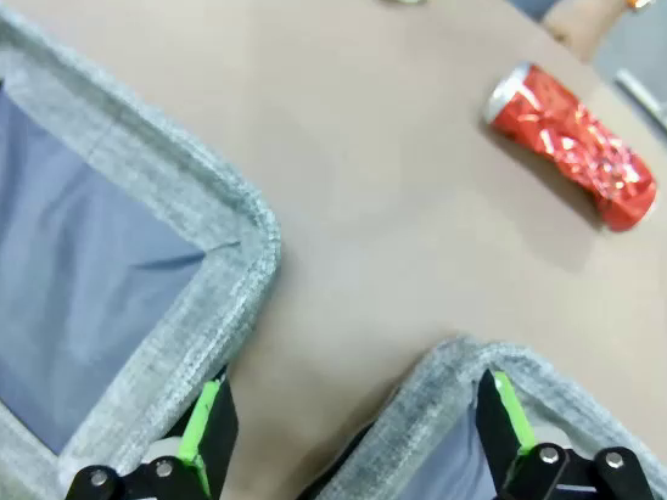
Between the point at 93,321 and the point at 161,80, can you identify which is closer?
the point at 93,321

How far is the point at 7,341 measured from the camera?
0.710ft

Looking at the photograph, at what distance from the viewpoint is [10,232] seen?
0.227 m

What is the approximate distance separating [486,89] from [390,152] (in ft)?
0.300

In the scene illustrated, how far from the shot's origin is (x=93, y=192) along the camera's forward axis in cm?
23.7

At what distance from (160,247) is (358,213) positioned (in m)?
0.115

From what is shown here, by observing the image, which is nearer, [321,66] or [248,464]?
[248,464]

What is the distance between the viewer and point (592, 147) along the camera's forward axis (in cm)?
23.7

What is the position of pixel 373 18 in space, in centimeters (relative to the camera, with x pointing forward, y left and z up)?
(28.7, -2.9, 16.4)

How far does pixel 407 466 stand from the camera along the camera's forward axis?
0.169 m

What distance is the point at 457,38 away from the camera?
11.53 inches

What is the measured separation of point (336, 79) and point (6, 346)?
267 mm

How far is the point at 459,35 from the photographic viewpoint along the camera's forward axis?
29.4 cm

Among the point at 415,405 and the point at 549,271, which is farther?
the point at 549,271

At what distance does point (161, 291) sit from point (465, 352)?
165 millimetres

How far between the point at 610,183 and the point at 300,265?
0.648 ft

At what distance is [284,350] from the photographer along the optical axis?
0.788 feet

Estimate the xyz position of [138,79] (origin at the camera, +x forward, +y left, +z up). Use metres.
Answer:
(0.258, 0.126, 0.112)

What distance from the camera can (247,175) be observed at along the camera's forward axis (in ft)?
0.839

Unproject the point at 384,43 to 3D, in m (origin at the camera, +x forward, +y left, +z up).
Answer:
(0.284, -0.035, 0.142)

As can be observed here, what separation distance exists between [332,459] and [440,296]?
113 millimetres

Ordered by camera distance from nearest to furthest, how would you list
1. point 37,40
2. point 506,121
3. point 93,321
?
point 37,40 < point 93,321 < point 506,121

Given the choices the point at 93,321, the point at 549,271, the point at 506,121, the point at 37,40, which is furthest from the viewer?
the point at 549,271
